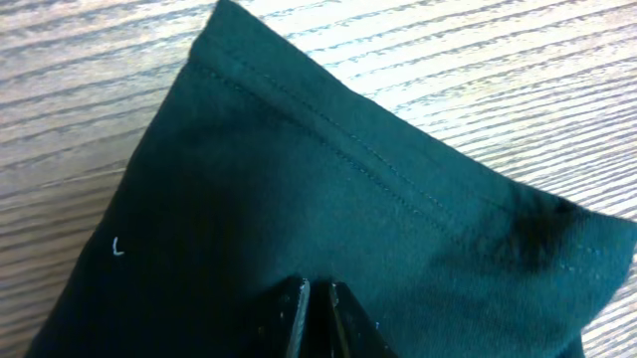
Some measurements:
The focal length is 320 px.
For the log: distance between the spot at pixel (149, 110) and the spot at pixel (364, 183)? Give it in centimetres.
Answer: 6.9 cm
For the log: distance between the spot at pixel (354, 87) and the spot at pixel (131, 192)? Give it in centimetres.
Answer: 7.6 cm
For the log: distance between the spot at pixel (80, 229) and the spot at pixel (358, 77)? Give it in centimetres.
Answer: 9.6 cm
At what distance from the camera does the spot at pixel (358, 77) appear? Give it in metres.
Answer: 0.110 m
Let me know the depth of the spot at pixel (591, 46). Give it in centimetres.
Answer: 13.5 cm
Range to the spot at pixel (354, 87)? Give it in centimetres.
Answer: 11.0 cm
